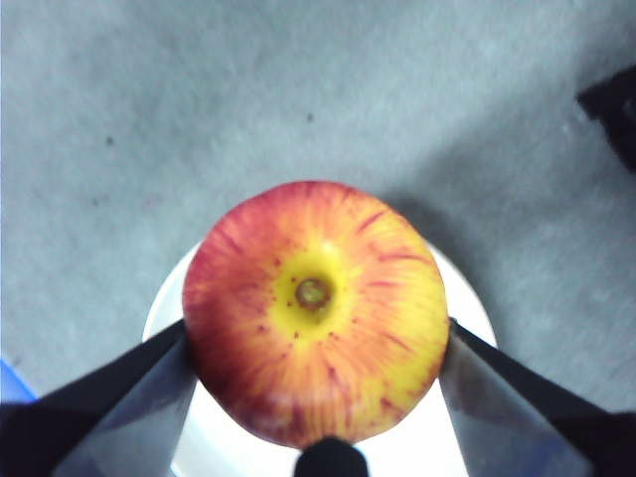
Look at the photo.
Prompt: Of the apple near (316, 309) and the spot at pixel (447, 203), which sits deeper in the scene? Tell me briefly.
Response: the spot at pixel (447, 203)

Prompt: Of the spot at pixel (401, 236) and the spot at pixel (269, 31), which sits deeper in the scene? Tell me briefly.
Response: the spot at pixel (269, 31)

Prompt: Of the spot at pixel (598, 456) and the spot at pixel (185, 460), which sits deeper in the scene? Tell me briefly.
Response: the spot at pixel (185, 460)

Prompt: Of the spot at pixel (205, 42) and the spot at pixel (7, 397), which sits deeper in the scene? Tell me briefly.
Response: the spot at pixel (7, 397)

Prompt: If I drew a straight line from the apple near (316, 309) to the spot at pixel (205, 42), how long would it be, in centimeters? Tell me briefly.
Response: About 21.2 centimetres apart.

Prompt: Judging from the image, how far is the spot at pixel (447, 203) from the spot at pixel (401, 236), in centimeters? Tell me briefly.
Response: Roughly 15.9 centimetres in a straight line.

